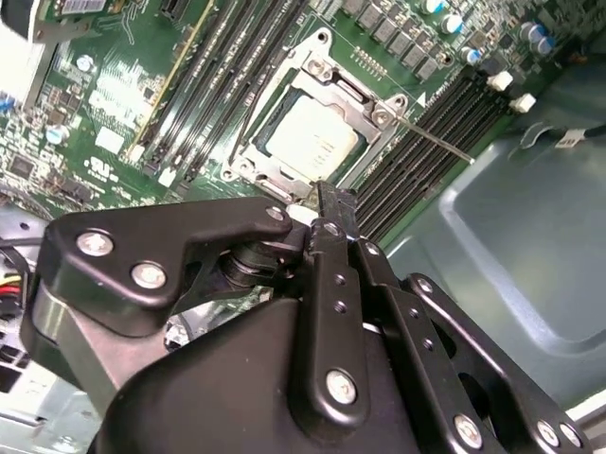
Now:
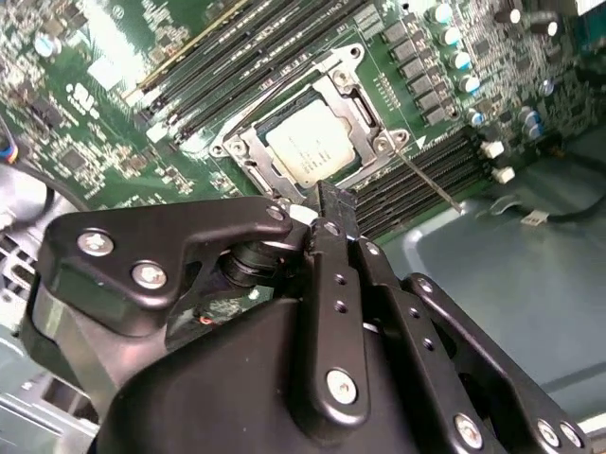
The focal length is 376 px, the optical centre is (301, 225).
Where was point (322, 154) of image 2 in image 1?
[325, 146]
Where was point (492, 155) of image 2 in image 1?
[502, 88]
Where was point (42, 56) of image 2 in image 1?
[56, 144]
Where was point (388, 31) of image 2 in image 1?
[347, 4]
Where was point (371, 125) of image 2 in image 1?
[364, 101]
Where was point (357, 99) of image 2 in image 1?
[340, 82]
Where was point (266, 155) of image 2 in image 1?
[273, 165]
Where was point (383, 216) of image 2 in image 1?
[409, 186]
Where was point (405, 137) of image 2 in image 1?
[404, 101]
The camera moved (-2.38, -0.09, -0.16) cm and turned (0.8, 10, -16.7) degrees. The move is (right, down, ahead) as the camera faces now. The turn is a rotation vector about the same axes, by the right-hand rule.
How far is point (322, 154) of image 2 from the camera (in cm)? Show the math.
Same point in image 1: (325, 146)
Lens distortion: small
Corrected for the turn = (325, 146) rotated by (-0.8, -10, 16.7) degrees = (281, 152)
Disparity in x = 281 - 322 = -41 px
Pixels from centre = 281 - 301 = -20 px
Depth = (focal length * move right - pixels from centre * move ahead) / disparity = (376 * (-2.38) - (-20) * (-0.16)) / (-41) = (-894.88 - 3.2) / (-41) = -898.08 / (-41) = 21.9 cm
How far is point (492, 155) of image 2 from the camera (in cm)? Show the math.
Same point in image 1: (502, 88)
Lens distortion: small
Corrected for the turn = (502, 88) rotated by (-0.8, -10, 16.7) degrees = (451, 154)
Disparity in x = 451 - 492 = -41 px
Pixels from centre = 451 - 301 = 150 px
Depth = (focal length * move right - pixels from centre * move ahead) / disparity = (376 * (-2.38) - 150 * (-0.16)) / (-41) = (-894.88 - (-24)) / (-41) = -870.88 / (-41) = 21.2 cm
